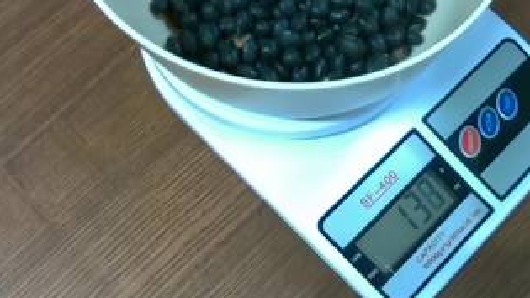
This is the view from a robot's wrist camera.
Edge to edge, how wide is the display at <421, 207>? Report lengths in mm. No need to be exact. around 21 mm
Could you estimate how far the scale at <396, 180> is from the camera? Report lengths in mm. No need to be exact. around 258 mm
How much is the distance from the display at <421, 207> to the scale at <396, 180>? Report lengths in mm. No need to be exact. around 17 mm
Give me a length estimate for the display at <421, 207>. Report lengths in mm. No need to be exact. around 50 mm
